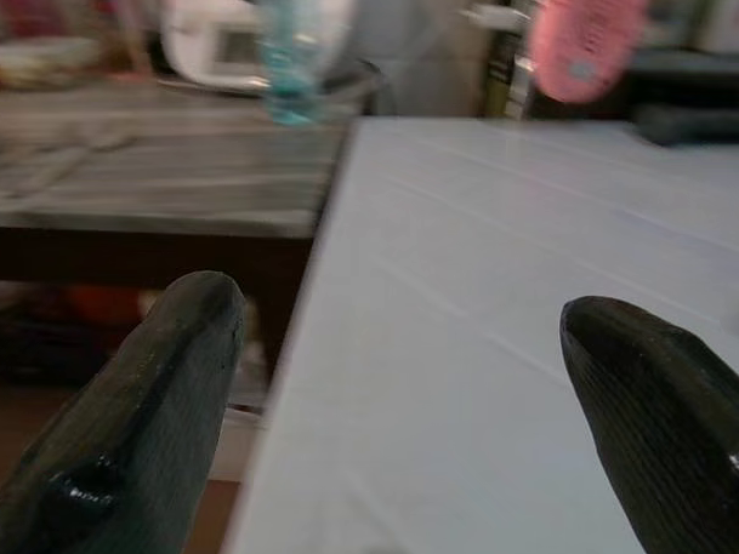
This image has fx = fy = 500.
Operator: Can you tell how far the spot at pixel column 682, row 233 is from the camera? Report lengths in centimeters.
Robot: 36.9 centimeters
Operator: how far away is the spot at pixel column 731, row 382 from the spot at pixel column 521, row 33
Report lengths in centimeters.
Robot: 75.6 centimeters
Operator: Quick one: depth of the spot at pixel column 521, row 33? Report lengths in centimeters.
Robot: 70.6 centimeters
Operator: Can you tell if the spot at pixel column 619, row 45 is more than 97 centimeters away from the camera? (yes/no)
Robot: No
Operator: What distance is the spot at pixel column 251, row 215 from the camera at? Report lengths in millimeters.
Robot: 397 millimeters
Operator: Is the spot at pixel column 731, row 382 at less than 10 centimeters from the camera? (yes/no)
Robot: Yes
